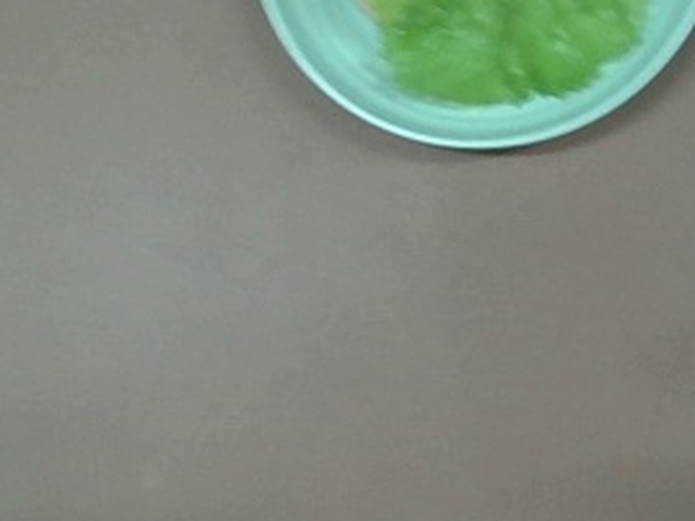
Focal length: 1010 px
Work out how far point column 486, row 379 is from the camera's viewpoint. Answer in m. 0.438 metres
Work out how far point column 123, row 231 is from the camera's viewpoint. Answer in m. 0.473 metres
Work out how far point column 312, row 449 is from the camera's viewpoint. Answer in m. 0.453 metres
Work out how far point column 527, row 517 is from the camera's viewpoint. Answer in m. 0.432 metres
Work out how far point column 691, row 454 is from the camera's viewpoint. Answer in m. 0.419 metres
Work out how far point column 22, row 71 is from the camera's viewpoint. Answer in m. 0.484 metres
